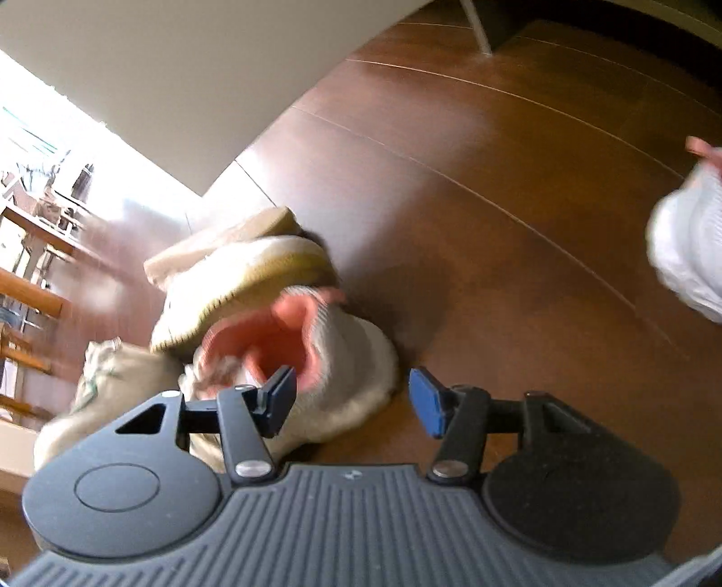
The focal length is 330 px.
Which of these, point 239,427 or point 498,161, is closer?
point 239,427

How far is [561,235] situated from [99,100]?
431 mm

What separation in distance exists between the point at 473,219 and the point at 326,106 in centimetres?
38.6

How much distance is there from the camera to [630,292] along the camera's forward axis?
0.206 meters

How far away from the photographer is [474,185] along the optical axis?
320 millimetres

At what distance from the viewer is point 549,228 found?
263 millimetres

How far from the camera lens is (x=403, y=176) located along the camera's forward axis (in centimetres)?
37.4

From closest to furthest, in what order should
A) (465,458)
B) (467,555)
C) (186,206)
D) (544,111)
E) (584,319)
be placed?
(467,555)
(465,458)
(584,319)
(544,111)
(186,206)

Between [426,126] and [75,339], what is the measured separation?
126.4cm

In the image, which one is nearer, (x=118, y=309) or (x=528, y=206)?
(x=528, y=206)

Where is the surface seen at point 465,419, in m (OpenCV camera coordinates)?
(0.027, 0.031, 0.078)

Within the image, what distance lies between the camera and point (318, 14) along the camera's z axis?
251 millimetres

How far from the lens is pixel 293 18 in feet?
0.799

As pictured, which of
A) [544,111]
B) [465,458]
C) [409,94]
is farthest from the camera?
[409,94]

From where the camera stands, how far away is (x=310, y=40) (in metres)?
0.268

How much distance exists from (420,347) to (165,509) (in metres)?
0.258

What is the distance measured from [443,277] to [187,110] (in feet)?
0.946

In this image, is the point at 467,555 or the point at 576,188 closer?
the point at 467,555

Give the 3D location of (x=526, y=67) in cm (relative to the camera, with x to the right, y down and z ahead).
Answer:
(23.4, -31.7, 34.5)

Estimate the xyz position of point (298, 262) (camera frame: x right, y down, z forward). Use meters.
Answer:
(-0.047, -0.028, 0.271)

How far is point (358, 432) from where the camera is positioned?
0.278 m

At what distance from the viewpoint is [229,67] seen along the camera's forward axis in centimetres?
24.9

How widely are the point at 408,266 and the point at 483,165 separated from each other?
140mm
